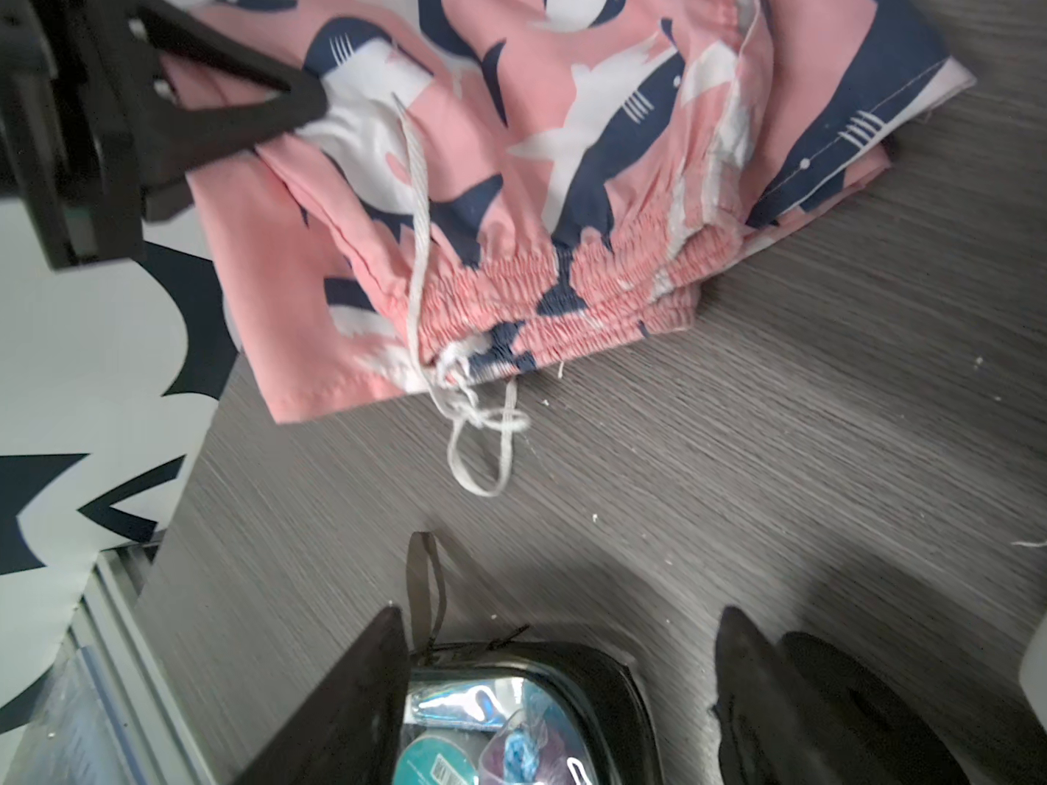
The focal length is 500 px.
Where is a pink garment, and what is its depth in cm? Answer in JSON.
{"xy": [650, 74], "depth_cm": 20.8}
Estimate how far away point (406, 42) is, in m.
0.22
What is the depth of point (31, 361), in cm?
33.1
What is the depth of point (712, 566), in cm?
20.3
